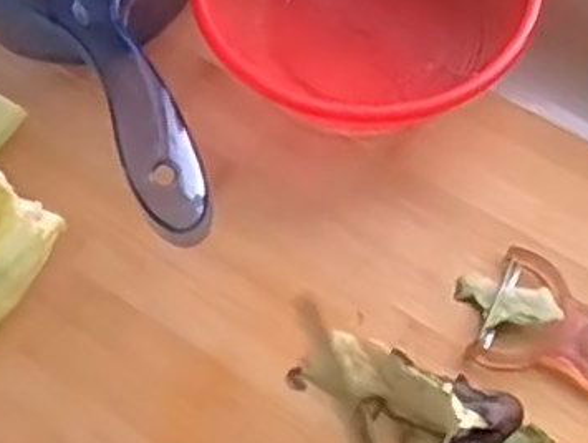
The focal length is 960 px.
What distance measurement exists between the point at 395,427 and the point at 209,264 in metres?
0.12

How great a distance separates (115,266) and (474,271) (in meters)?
0.18

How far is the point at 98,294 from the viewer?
0.48m

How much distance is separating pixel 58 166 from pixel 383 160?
6.74 inches

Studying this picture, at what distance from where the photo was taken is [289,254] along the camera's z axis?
48.3 cm

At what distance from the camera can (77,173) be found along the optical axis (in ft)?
1.68

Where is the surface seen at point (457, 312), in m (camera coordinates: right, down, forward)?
(0.080, 0.044, 0.464)

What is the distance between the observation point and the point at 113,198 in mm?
503

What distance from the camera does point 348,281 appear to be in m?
0.48

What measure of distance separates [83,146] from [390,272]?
18.2 cm

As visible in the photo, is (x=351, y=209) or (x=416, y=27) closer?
(x=351, y=209)

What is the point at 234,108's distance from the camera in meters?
0.52

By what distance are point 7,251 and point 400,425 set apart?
19.4cm

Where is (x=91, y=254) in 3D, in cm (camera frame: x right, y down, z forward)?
(-10.0, 1.6, 48.5)

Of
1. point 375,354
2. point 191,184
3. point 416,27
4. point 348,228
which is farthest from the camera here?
point 416,27

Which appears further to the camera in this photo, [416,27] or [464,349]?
[416,27]

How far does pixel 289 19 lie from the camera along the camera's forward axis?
0.54 m

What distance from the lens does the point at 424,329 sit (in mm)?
462

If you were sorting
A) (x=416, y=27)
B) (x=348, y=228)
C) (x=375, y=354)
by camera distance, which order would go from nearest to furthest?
(x=375, y=354) → (x=348, y=228) → (x=416, y=27)

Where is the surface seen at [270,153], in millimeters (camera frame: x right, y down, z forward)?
(-12, -36, 506)

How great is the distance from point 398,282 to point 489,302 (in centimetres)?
4.6

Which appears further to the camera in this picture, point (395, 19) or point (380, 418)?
point (395, 19)

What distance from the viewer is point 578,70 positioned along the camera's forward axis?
0.72m
